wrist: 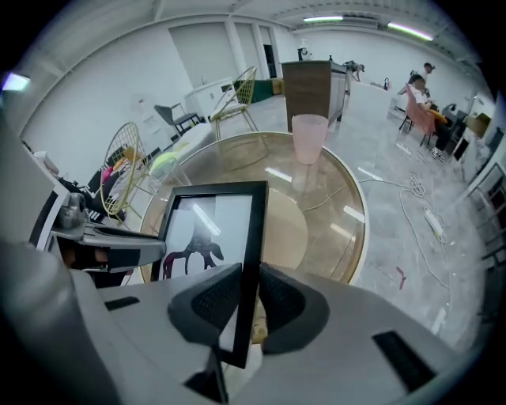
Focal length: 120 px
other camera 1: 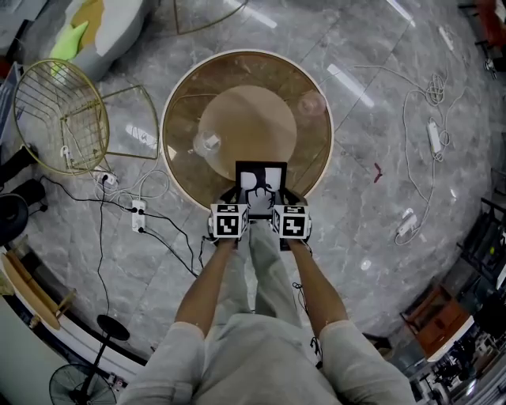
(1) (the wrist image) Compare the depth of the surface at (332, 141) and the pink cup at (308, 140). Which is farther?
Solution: The surface at (332, 141).
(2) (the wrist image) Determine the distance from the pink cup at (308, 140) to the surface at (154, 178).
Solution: Approximately 34.7 cm.
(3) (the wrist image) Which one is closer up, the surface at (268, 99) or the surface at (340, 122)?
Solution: The surface at (340, 122).
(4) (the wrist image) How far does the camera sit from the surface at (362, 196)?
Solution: Approximately 18.6 cm.
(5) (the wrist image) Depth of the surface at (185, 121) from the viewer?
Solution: Approximately 134.6 cm.
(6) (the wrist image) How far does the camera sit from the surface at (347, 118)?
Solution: Approximately 126.3 cm.
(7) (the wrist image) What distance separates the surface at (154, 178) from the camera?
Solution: Approximately 22.0 cm.
